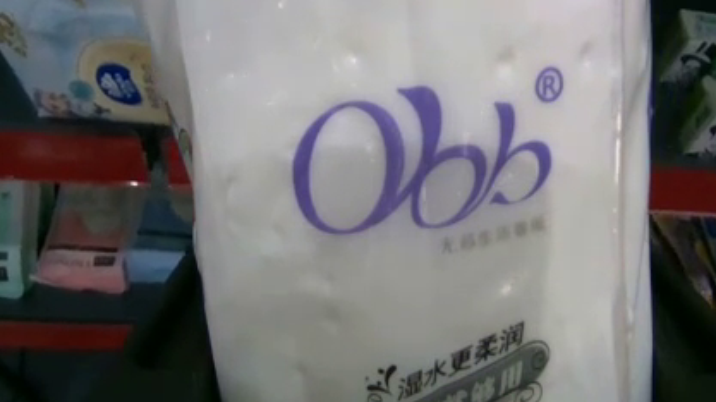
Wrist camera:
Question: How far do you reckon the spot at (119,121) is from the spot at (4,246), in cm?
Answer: Around 46.3 cm

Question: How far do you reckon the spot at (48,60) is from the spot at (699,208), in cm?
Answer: Around 50.2 cm

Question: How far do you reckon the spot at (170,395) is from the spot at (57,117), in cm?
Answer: Around 39.4 cm

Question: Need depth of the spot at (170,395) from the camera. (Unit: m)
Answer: Around 0.077 m

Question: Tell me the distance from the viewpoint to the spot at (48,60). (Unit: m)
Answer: Around 0.355 m

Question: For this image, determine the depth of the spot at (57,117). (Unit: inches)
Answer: Around 16.2 in

